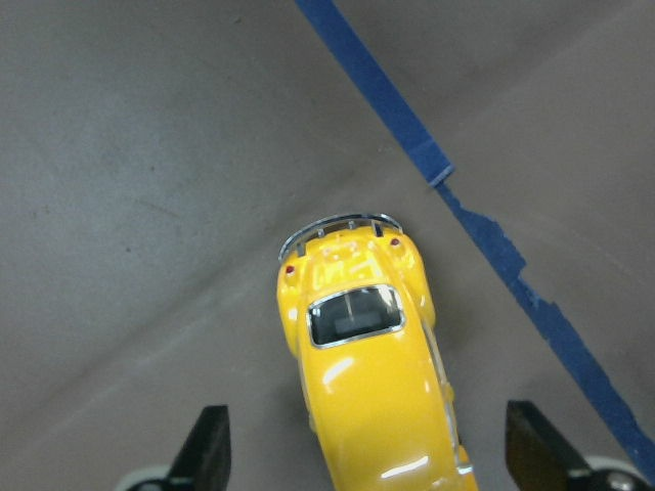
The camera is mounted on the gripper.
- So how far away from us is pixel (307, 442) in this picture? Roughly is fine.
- In this image, the depth of pixel (307, 442) is roughly 7in.
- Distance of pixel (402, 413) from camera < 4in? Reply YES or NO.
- NO
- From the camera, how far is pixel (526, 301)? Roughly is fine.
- The camera is separated from pixel (526, 301) by 7in.
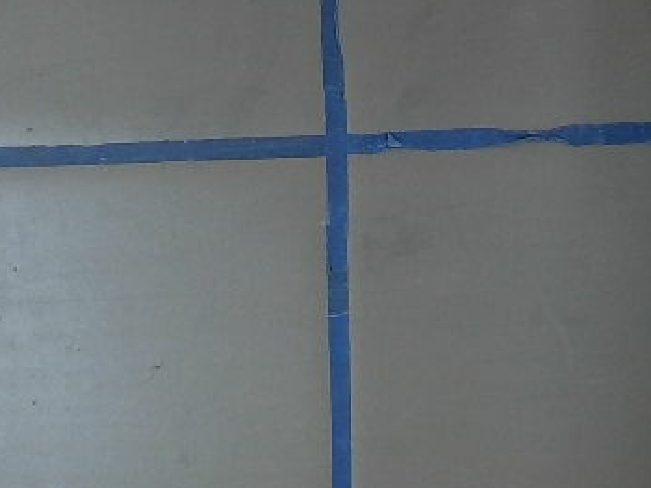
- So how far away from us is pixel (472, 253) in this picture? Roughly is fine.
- In this image, the depth of pixel (472, 253) is roughly 17in.
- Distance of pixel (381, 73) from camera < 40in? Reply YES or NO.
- YES
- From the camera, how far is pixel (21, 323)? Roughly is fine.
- The camera is separated from pixel (21, 323) by 17in.
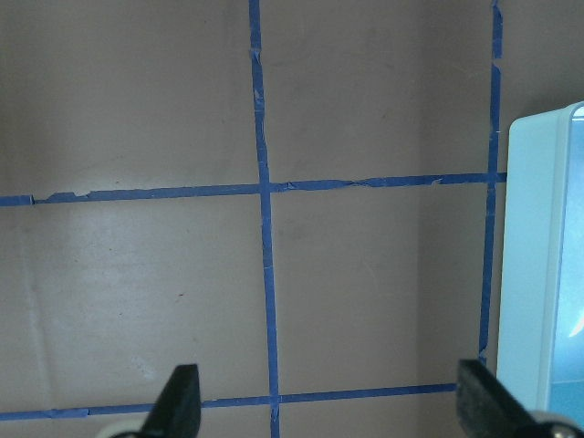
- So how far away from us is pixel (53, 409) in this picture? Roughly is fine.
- In this image, the depth of pixel (53, 409) is roughly 18in.
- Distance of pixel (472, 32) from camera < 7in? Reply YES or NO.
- NO
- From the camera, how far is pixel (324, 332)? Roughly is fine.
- The camera is separated from pixel (324, 332) by 18in.
